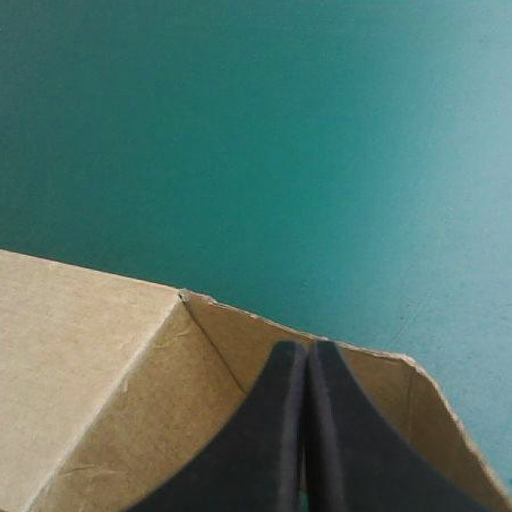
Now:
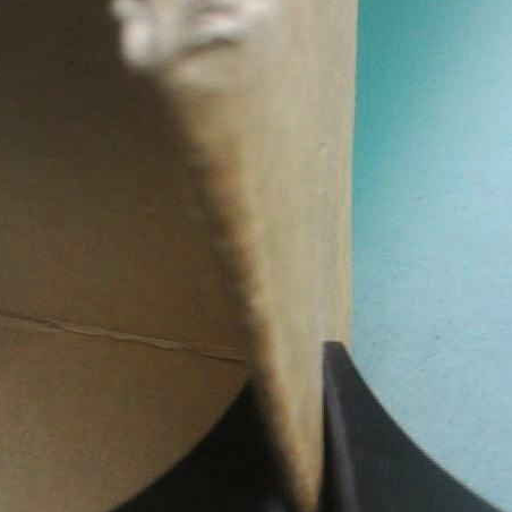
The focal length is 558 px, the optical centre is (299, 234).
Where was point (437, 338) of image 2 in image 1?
[402, 318]
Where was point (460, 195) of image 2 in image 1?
[401, 213]
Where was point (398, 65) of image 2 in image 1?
[340, 125]
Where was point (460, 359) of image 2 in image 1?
[419, 329]
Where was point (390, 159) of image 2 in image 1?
[348, 199]
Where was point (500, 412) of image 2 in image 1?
[450, 358]
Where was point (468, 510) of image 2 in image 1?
on the gripper
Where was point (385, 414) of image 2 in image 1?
on the gripper
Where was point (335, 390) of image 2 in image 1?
on the gripper
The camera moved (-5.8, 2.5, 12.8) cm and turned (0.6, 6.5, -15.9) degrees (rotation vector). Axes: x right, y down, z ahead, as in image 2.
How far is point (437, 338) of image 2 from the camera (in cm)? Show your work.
Same point in image 1: (402, 318)
Lens distortion: small
With the camera's turn undone = (402, 318) rotated by (-0.6, -6.5, 15.9) degrees = (311, 339)
Disparity in x = 311 - 437 = -126 px
Pixels from centre = 311 - 299 = 12 px
Depth = (focal length * move right - pixels from centre * move ahead) / disparity = (558 * (-5.8) - 12 * 12.8) / (-126) = (-3236.4 - 153.6) / (-126) = -3390 / (-126) = 26.9 cm
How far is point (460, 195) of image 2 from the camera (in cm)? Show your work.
Same point in image 1: (401, 213)
Lens distortion: small
With the camera's turn undone = (401, 213) rotated by (-0.6, -6.5, 15.9) degrees = (338, 239)
Disparity in x = 338 - 460 = -122 px
Pixels from centre = 338 - 299 = 39 px
Depth = (focal length * move right - pixels from centre * move ahead) / disparity = (558 * (-5.8) - 39 * 12.8) / (-122) = (-3236.4 - 499.2) / (-122) = -3735.6 / (-122) = 30.6 cm
